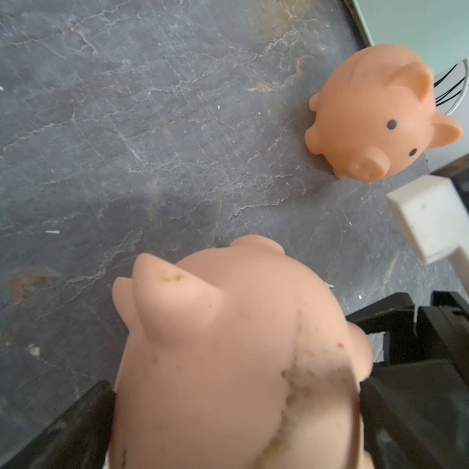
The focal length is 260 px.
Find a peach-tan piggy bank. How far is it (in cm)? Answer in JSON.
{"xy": [380, 121], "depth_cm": 21.4}
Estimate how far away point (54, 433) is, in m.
0.067
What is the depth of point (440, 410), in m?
0.100
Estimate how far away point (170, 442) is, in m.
0.074
